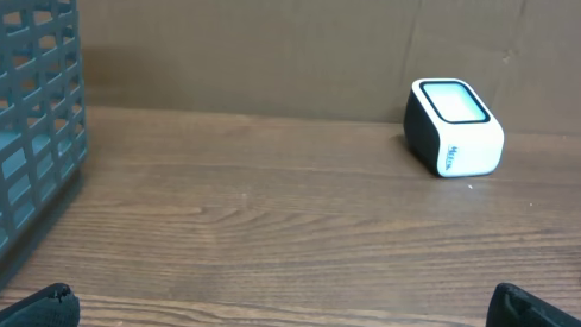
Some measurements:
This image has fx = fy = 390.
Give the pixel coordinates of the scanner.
(453, 127)
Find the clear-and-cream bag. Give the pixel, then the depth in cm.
I can't see the clear-and-cream bag here.
